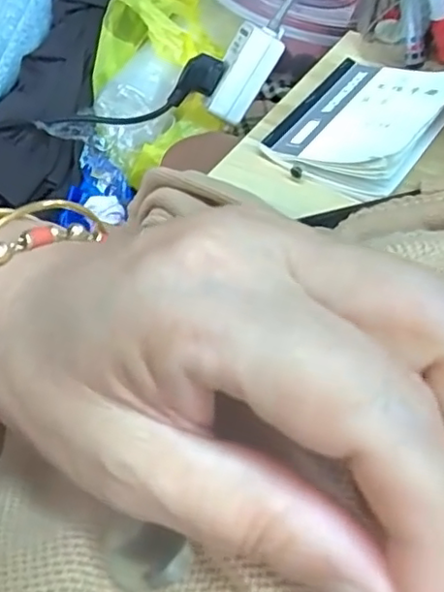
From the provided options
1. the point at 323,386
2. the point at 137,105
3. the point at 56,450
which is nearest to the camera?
the point at 323,386

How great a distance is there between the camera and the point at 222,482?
0.127 meters

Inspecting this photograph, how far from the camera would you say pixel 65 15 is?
67.1cm

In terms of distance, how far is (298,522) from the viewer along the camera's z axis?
12.3 centimetres

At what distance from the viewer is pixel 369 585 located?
12.0cm

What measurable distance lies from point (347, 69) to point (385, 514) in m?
0.482

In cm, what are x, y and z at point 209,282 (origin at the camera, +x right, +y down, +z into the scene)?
(-0.2, -0.3, 11.3)

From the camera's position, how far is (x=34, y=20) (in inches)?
26.15

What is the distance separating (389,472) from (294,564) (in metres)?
0.030

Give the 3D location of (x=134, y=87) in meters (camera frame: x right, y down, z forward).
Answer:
(-0.084, -0.201, 0.585)

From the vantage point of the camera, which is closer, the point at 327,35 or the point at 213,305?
the point at 213,305

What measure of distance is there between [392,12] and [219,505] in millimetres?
519

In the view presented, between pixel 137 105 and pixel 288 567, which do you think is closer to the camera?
pixel 288 567

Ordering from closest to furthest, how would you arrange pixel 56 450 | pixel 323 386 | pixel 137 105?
pixel 323 386 → pixel 56 450 → pixel 137 105

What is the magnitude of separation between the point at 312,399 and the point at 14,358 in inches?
2.73

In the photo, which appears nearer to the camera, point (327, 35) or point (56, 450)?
point (56, 450)

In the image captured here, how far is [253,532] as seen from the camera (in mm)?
125

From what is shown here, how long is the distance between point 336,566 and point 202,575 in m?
0.041

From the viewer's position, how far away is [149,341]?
4.60 inches

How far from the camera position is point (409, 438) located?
109 millimetres

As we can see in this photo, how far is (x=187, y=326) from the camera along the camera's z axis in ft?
0.373

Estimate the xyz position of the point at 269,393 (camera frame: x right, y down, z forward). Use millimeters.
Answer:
(8, 16, 112)

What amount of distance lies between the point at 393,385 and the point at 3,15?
69.8 centimetres
